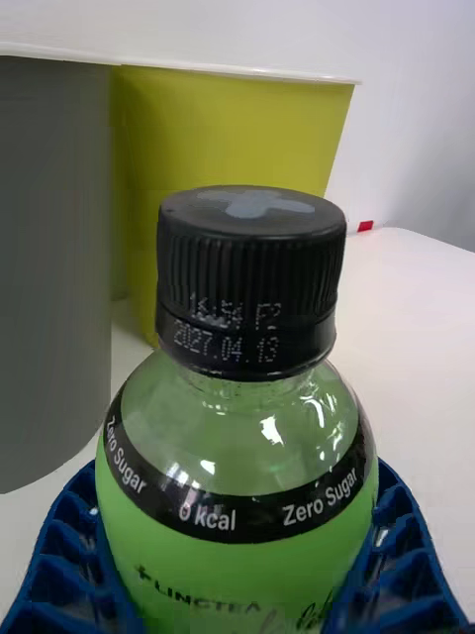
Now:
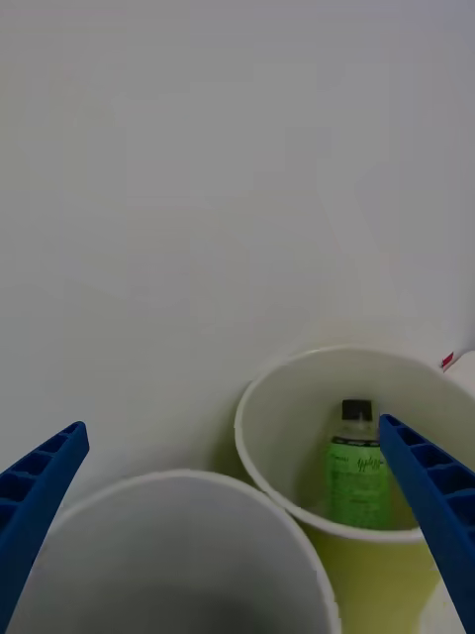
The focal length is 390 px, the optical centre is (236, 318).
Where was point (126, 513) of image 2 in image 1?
out of view
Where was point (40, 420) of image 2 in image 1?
out of view
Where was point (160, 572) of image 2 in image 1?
out of view
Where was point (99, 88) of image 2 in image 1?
out of view
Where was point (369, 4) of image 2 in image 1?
out of view
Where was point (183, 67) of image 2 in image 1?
out of view
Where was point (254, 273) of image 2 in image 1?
out of view
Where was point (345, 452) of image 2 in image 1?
hidden
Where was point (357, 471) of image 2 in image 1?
hidden
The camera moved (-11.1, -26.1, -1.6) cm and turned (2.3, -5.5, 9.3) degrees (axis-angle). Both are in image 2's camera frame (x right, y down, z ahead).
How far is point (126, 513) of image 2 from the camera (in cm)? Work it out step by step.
In image 1: out of view, so can't triangulate
Depth ~ 28.1 cm
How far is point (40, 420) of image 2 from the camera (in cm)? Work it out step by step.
In image 1: out of view, so can't triangulate
Depth ~ 25.8 cm
